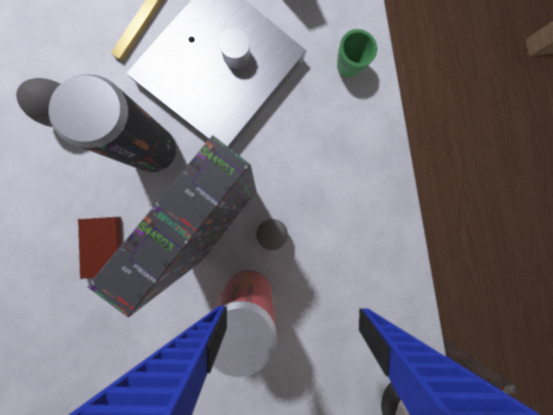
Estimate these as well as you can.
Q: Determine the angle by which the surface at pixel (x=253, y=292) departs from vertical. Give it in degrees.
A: 0
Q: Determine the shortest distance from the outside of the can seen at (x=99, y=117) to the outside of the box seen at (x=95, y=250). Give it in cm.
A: 7.0
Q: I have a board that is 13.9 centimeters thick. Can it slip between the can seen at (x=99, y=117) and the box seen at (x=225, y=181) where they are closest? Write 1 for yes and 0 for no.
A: 0
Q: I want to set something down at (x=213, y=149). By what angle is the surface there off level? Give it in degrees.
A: 0
